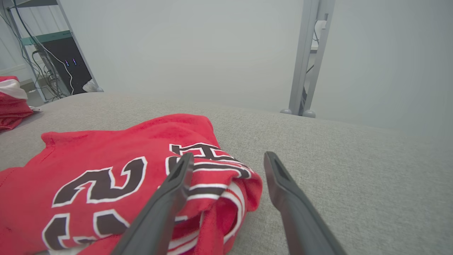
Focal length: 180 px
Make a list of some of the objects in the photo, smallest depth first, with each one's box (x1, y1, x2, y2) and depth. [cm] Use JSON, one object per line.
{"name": "red and white cloth", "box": [0, 114, 262, 255], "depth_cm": 12.7}
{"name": "metal frame post", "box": [304, 0, 334, 112], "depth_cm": 41.5}
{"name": "metal frame post", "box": [288, 0, 319, 115], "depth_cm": 42.0}

